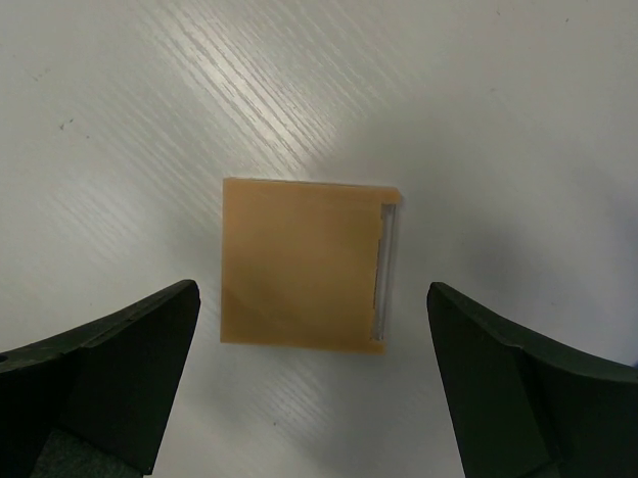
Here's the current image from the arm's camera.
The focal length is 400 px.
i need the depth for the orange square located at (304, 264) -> 15.8 cm from the camera.
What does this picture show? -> A flat, square, orange-brown object with a narrow slot along one side lies on a pale surface between two dark gripper fingers.
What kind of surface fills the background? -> A pale, whitish-grey surface
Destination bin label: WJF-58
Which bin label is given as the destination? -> WJF-58
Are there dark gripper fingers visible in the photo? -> Yes, two dark fingers are visible.
